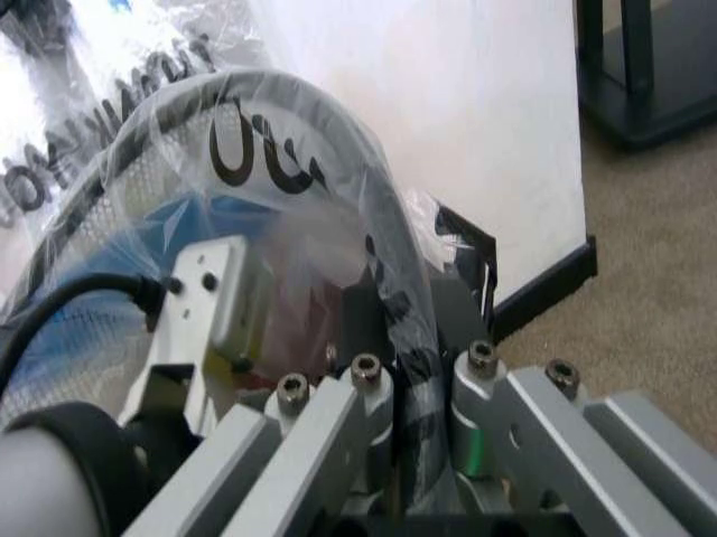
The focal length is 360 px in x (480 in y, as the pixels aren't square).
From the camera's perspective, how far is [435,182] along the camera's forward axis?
1.499 ft

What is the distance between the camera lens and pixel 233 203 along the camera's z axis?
0.526 ft

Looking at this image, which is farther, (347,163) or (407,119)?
(407,119)

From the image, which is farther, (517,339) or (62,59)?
(517,339)

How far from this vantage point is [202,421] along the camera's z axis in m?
0.138

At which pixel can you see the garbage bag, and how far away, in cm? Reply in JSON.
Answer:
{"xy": [281, 147], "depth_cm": 13.3}

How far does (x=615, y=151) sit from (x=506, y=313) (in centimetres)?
41.7

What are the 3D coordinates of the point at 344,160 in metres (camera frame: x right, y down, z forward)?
(-0.003, -0.026, 0.116)

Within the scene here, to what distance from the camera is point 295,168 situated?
0.134 meters

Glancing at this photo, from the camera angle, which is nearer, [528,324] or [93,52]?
[93,52]

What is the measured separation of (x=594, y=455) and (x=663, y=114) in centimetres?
82.7

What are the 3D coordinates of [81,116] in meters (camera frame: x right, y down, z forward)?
(-0.242, -0.102, 0.319)

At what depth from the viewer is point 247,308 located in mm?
162

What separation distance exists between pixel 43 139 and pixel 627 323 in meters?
0.697

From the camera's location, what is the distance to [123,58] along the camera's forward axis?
317 millimetres

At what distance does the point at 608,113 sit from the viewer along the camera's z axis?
72.8 centimetres

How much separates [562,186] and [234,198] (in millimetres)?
500

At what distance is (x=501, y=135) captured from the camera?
1.514 feet
